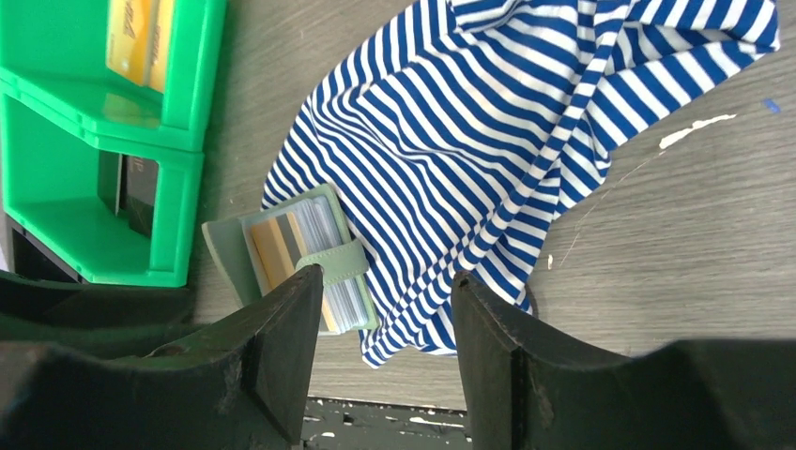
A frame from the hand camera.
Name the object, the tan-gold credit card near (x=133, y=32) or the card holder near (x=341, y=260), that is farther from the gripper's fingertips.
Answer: The tan-gold credit card.
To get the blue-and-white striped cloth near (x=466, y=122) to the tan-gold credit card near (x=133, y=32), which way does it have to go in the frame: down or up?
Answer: Up.
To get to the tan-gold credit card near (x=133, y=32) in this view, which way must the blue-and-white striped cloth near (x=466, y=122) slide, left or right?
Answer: Left.
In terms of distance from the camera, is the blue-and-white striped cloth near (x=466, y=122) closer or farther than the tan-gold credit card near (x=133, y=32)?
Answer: Closer.
